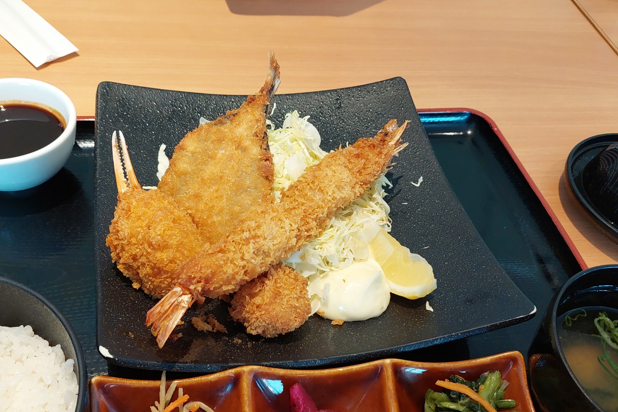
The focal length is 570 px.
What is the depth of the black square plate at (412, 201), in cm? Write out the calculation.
Edges: (97, 317), (535, 309)
Actual size ≈ 27.4 cm
Size in pixels = √((535 − 97)² + (317 − 309)²) = 438 px
Depth = focal length × actual size ÷ size in pixels = 570 × 27.4 ÷ 438 = 35.7 cm
